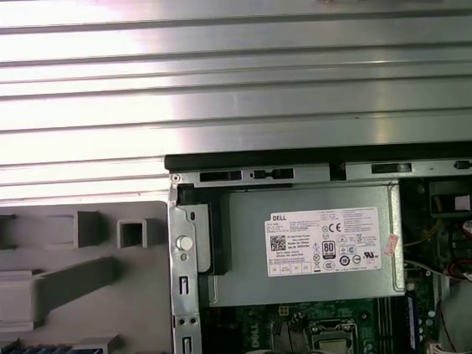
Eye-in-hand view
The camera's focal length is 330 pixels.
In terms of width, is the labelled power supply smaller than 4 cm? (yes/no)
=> No.
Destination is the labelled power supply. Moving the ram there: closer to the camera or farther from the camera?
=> closer
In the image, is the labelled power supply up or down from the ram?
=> up
